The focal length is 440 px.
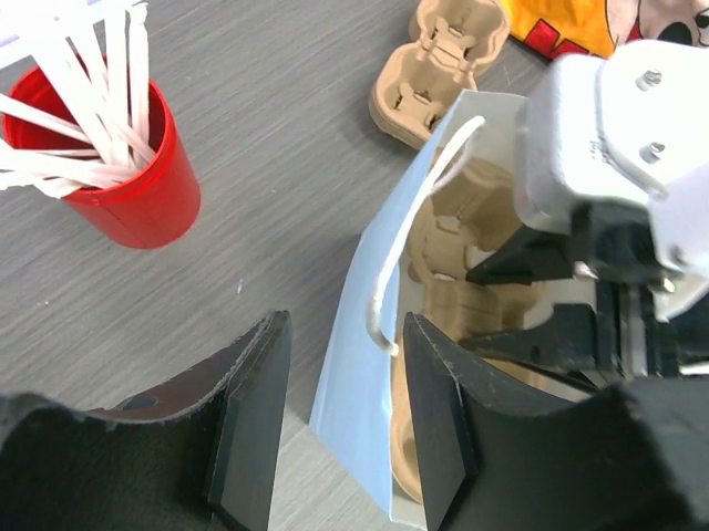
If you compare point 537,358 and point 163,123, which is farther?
point 163,123

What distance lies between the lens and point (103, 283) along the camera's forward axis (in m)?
0.417

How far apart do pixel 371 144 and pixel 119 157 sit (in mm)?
267

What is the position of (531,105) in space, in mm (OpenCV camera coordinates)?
(50, -46, 122)

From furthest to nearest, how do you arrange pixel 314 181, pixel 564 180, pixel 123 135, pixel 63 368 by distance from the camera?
pixel 314 181 > pixel 63 368 > pixel 123 135 > pixel 564 180

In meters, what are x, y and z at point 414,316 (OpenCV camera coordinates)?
(0.019, 0.015, 0.138)

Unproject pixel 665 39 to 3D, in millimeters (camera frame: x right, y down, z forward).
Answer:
(353, -261, 491)

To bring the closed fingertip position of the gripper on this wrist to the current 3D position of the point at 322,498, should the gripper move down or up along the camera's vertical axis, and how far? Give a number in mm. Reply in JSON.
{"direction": "down", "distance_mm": 204}

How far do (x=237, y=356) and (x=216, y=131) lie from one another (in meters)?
0.425

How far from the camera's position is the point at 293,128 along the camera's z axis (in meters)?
0.488

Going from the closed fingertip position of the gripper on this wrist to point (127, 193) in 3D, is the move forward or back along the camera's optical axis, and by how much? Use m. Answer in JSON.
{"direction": "forward", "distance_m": 0.153}

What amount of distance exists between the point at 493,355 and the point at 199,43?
46.8 cm

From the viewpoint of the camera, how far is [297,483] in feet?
1.362

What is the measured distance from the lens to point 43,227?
416 millimetres

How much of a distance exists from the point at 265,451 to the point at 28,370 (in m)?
0.395

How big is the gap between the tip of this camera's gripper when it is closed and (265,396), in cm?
4.8

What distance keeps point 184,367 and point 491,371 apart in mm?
384

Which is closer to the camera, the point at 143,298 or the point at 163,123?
the point at 163,123

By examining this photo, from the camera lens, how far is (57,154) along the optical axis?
30.9cm

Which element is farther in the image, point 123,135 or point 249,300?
point 249,300

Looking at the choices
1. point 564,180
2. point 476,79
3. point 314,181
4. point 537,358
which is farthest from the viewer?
point 476,79

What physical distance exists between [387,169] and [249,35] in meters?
0.223

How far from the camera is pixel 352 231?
0.477 m

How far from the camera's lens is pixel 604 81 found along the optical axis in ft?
0.361

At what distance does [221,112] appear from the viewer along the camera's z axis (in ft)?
1.559

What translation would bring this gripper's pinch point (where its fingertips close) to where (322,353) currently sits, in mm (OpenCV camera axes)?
(-30, 69, 295)

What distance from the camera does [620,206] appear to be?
0.351ft
